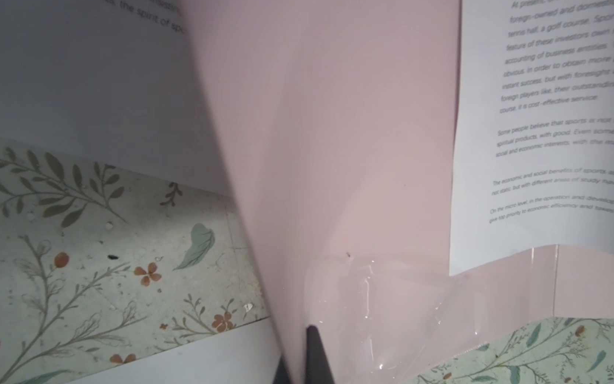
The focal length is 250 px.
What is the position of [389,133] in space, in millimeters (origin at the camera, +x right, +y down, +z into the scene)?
(44, -29, 135)

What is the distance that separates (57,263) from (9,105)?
6.8cm

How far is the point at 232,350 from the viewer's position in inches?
5.98

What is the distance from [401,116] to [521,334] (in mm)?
223

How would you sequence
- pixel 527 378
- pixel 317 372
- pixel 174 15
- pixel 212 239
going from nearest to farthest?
pixel 317 372 → pixel 174 15 → pixel 212 239 → pixel 527 378

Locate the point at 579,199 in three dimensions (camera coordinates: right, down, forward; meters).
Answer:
(0.190, 0.005, 0.178)

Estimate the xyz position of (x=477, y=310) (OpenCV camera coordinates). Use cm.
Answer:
(13.2, 8.7, 19.5)

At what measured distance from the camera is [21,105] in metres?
0.10

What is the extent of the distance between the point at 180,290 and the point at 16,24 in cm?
12.7

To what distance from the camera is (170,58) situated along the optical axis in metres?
0.11

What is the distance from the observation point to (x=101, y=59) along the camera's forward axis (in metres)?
0.10

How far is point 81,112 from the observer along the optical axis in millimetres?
107

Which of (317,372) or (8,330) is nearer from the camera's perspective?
(317,372)

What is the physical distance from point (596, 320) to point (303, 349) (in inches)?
12.99

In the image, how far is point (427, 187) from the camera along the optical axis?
0.15 m

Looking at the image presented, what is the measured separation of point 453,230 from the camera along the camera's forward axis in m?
0.17

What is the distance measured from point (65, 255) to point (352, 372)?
18.7 centimetres

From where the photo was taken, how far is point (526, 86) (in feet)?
0.49

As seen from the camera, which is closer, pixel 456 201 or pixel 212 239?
pixel 212 239

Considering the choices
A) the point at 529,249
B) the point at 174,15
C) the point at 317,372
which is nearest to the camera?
the point at 317,372

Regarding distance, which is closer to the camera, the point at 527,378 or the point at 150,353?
the point at 150,353

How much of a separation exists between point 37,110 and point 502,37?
0.750 feet

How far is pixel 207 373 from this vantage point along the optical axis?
15.1cm
